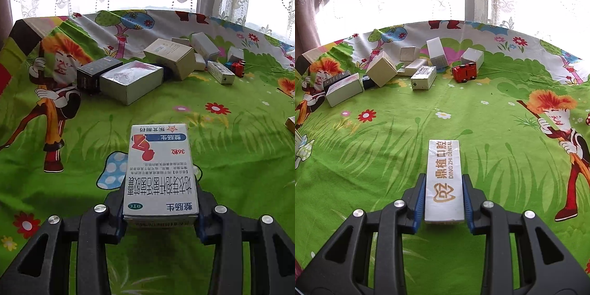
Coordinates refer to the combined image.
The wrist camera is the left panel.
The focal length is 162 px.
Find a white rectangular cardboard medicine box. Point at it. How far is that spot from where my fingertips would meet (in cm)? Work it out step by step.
Where the fingertips would meet: at (159, 177), depth ≈ 13.1 cm
White rectangular cardboard medicine box: at (160, 169), depth ≈ 9.1 cm
Ahead = object depth − fingertip depth = 9.1 − 13.1 = -4.0 cm
Right of the fingertips ≈ 0.1 cm
Down from the fingertips ≈ -1.6 cm
Straight-line distance = √(ahead² + right² + down²) = √((-4.0)² + 0.1² + (-1.6)²) = 4.3 cm
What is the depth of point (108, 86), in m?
0.23
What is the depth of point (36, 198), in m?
0.12
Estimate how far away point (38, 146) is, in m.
0.15
